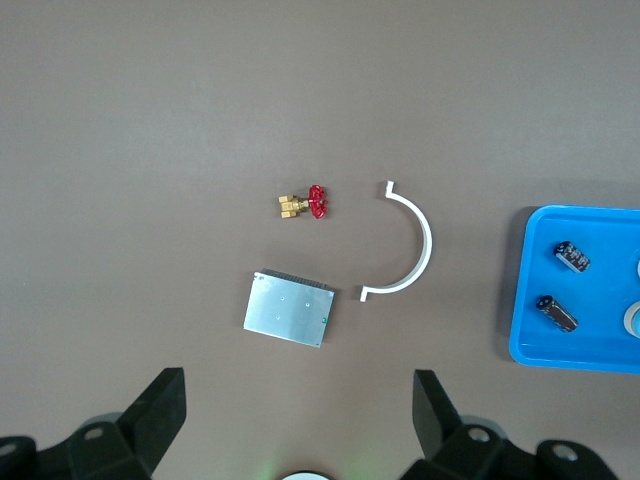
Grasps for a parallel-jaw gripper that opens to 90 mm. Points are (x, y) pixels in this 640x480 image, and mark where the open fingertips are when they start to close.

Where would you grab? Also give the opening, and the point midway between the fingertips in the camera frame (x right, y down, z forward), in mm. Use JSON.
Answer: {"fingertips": [[304, 202], [330, 200]], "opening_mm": 42, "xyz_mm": [-9, -68, 616]}

